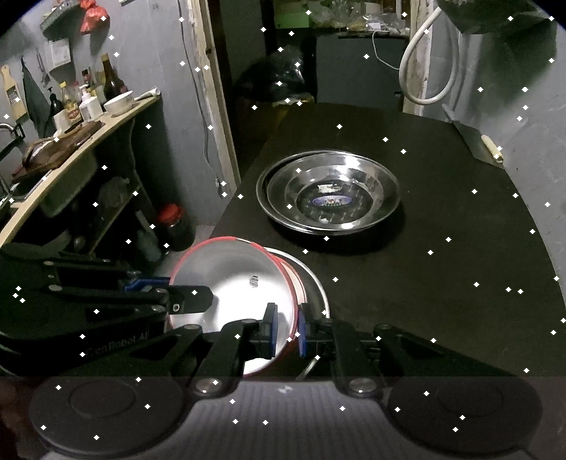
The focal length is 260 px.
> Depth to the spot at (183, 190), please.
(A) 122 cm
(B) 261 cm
(A) 122 cm
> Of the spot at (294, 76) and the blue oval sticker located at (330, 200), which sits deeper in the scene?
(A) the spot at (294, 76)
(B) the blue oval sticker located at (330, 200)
(A) the spot at (294, 76)
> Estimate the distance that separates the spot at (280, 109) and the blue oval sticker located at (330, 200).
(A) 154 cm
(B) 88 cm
(A) 154 cm
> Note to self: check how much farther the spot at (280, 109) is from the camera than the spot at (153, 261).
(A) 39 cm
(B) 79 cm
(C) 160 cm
(A) 39 cm
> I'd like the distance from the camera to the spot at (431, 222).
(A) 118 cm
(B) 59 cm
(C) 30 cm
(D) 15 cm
(C) 30 cm
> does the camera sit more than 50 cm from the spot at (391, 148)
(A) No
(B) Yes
(A) No
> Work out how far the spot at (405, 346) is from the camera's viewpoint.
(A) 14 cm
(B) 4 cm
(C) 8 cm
(C) 8 cm
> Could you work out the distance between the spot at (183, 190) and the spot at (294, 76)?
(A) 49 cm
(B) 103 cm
(B) 103 cm
